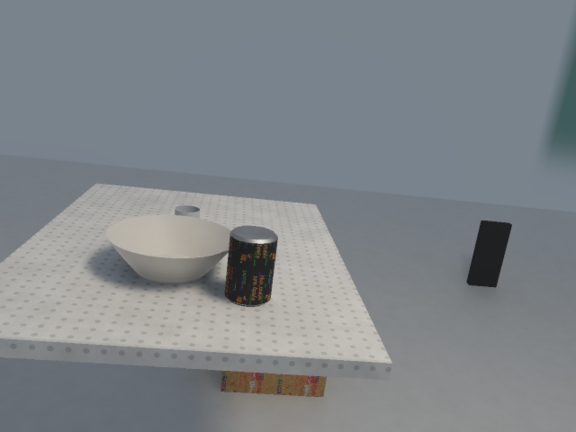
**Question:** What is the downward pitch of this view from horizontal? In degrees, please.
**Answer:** ~16 degrees

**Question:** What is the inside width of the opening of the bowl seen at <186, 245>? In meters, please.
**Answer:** ~0.215 metres

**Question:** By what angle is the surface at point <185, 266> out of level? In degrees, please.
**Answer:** ~53 degrees

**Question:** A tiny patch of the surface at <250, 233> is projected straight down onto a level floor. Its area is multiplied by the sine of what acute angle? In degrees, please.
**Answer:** ~90 degrees

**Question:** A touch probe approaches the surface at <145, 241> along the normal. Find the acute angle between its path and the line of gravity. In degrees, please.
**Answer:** ~51 degrees

